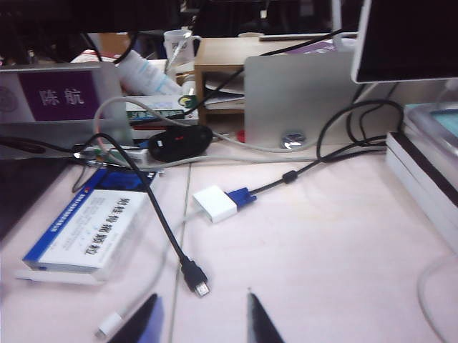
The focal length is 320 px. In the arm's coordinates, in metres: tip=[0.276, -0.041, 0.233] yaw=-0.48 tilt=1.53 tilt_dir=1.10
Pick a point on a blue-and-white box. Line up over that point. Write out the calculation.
Blue-and-white box: pixel (89, 229)
Going straight down, the gripper lands: below the image
Gap right in the image: about -0.182 m
Gap up in the image: about 0.244 m
Image right, in the arm's axes = (cos(yaw), sin(yaw)) = (cos(-0.48), sin(-0.48)) = (0.887, -0.462)
Image up, in the arm's axes = (-sin(yaw), cos(yaw)) = (0.462, 0.887)
Move = gap right * image right + gap up * image up = -0.182 * (0.887, -0.462) + 0.244 * (0.462, 0.887) = (-0.049, 0.301) m
New position = tip + move = (0.276, -0.041) + (-0.049, 0.301) = (0.227, 0.260) m
Distance to move = sqrt((-0.049)^2 + 0.301^2) = 0.305 m
Lined up already (within 0.02 m)? 0.305 >= 0.02, so no
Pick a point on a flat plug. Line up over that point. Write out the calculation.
Flat plug: pixel (195, 274)
Going straight down, the gripper lands: below the image
Gap right in the image: about -0.047 m
Gap up in the image: about 0.181 m
Image right, in the arm's axes = (cos(yaw), sin(yaw)) = (cos(-0.48), sin(-0.48)) = (0.887, -0.462)
Image up, in the arm's axes = (-sin(yaw), cos(yaw)) = (0.462, 0.887)
Move = gap right * image right + gap up * image up = -0.047 * (0.887, -0.462) + 0.181 * (0.462, 0.887) = (0.042, 0.182) m
New position = tip + move = (0.276, -0.041) + (0.042, 0.182) = (0.318, 0.141) m
Distance to move = sqrt(0.042^2 + 0.182^2) = 0.187 m
Lined up already (within 0.02 m)? 0.187 >= 0.02, so no
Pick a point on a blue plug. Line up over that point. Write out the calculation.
Blue plug: pixel (242, 197)
Going straight down, the gripper lands: below the image
Gap right in the image: about 0.005 m
Gap up in the image: about 0.313 m
Image right, in the arm's axes = (cos(yaw), sin(yaw)) = (cos(-0.48), sin(-0.48)) = (0.887, -0.462)
Image up, in the arm's axes = (-sin(yaw), cos(yaw)) = (0.462, 0.887)
Move = gap right * image right + gap up * image up = 0.005 * (0.887, -0.462) + 0.313 * (0.462, 0.887) = (0.149, 0.275) m
New position = tip + move = (0.276, -0.041) + (0.149, 0.275) = (0.425, 0.234) m
Distance to move = sqrt(0.149^2 + 0.275^2) = 0.313 m
Lined up already (within 0.02 m)? 0.313 >= 0.02, so no
